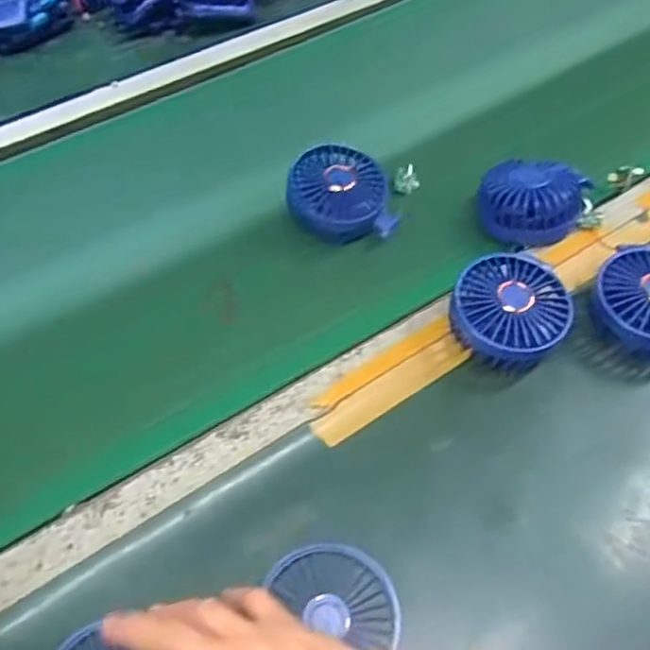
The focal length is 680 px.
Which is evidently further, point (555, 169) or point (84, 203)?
point (84, 203)

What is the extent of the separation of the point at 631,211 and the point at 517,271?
6.73 inches

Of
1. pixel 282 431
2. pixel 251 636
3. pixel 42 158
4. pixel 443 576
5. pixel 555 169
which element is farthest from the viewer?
pixel 42 158

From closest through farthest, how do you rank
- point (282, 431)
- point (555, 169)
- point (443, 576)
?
point (443, 576) < point (282, 431) < point (555, 169)

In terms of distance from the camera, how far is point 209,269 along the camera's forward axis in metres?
0.814

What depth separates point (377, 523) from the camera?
468mm

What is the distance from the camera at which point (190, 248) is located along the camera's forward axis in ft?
2.652

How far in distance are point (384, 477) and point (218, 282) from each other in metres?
0.406

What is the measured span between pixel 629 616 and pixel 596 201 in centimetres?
34.6

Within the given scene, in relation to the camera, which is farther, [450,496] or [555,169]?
[555,169]

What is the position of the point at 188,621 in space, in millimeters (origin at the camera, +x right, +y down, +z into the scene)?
(-76, 164, 379)

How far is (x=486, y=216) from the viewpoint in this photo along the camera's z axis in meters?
0.581

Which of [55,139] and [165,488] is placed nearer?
[165,488]

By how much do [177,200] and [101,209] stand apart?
86 millimetres

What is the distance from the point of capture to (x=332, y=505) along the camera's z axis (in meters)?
0.472

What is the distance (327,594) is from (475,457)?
0.473 ft

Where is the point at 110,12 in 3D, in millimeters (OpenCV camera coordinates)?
(-257, -374, 819)

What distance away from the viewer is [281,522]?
46.2 cm

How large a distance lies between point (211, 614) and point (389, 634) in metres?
0.113

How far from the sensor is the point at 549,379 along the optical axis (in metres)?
0.518

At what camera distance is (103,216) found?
0.792m

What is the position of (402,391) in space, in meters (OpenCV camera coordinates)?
(0.058, 0.050, 0.512)

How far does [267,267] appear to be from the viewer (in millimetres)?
807
